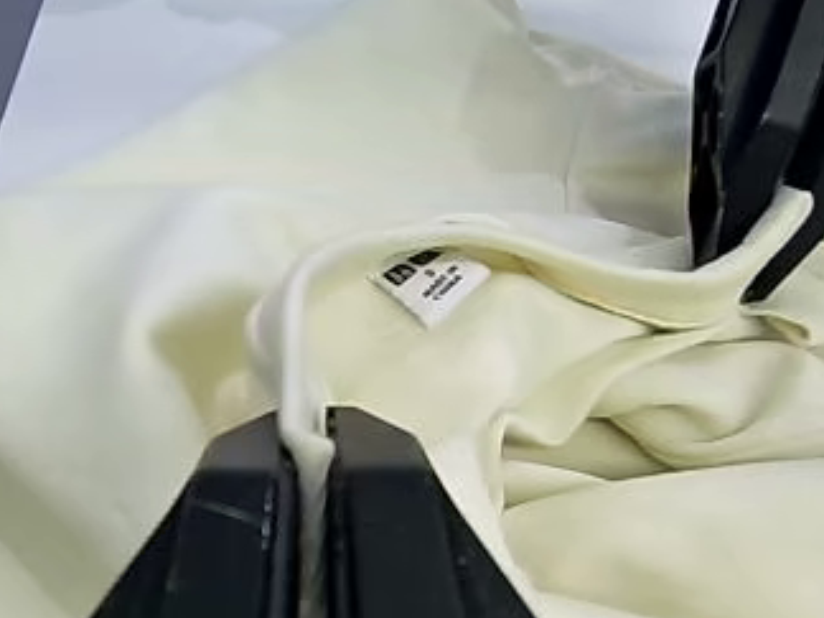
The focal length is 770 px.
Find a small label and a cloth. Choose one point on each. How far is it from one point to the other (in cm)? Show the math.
Small label: at (433, 278), depth: about 13.4 cm
Cloth: at (812, 527), depth: about 11.9 cm
Difference across the image: about 6.9 cm
Depth difference = 13.4 - 11.9 = 1.5 cm
Total distance = sqrt(difference across the image^2 + depth difference^2) = sqrt(6.9^2 + 1.5^2) = 7.1 cm
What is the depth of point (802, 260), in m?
0.141
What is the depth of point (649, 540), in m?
0.118
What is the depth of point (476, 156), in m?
0.186
